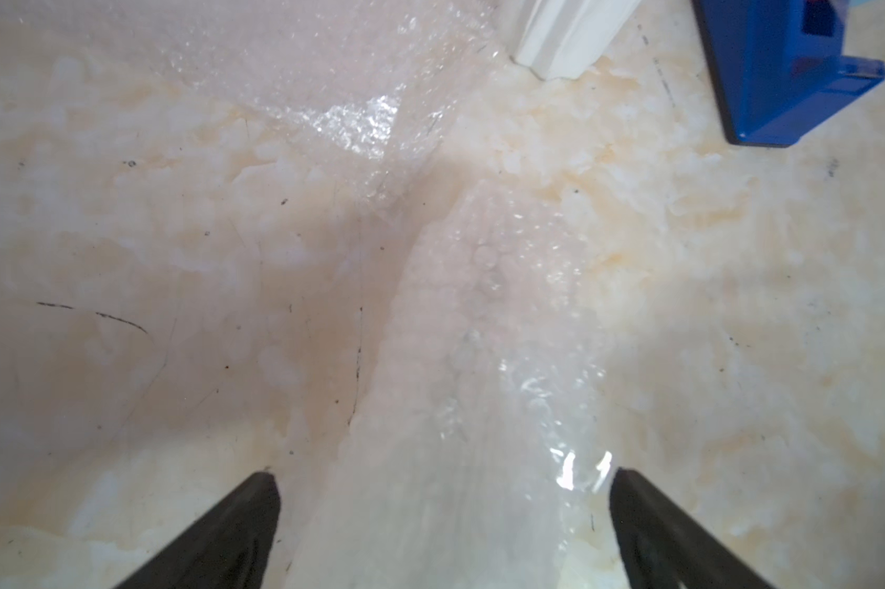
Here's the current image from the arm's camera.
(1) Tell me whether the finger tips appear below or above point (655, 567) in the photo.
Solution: above
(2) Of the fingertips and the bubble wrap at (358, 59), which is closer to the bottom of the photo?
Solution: the fingertips
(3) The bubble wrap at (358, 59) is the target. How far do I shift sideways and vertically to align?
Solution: left 49 mm, up 108 mm
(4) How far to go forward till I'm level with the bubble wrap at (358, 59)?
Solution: 184 mm
